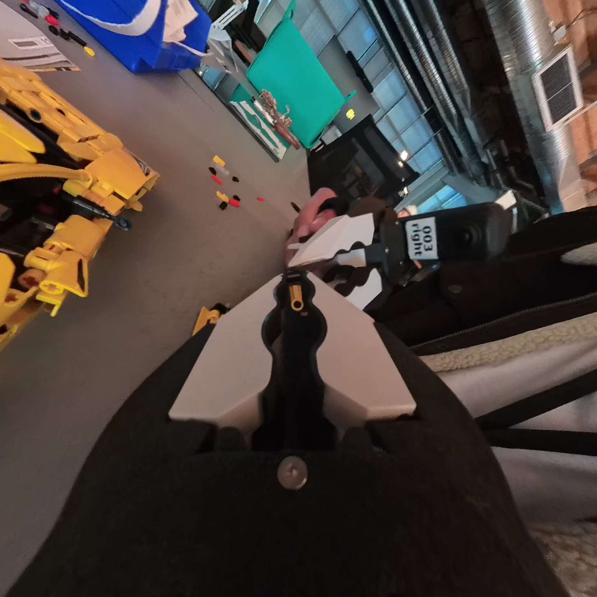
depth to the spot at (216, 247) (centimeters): 27
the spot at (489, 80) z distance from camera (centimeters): 396
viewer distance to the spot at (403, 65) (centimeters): 493
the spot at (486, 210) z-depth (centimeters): 19
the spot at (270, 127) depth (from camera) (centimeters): 91
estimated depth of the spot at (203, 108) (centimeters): 47
